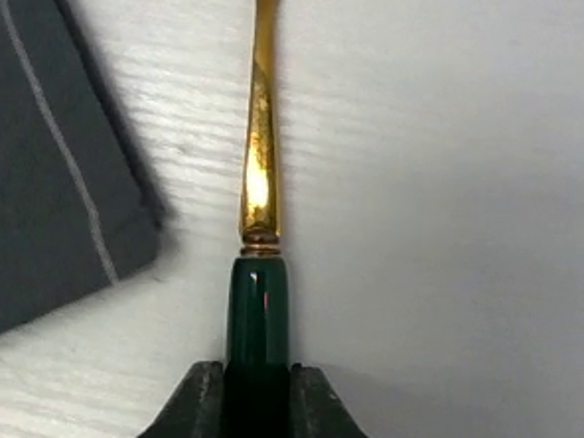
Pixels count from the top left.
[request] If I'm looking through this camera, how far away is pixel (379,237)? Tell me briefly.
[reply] About 14.8cm.
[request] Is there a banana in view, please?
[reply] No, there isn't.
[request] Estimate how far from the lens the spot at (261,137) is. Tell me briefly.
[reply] It's 14.5cm away.
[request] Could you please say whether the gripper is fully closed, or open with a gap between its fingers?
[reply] Open, with a gap between its fingers.
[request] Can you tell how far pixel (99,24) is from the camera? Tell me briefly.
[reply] Looks like 14.9cm.
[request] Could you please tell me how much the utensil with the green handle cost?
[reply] I'm sorry, but the photo doesn't show what it cost.
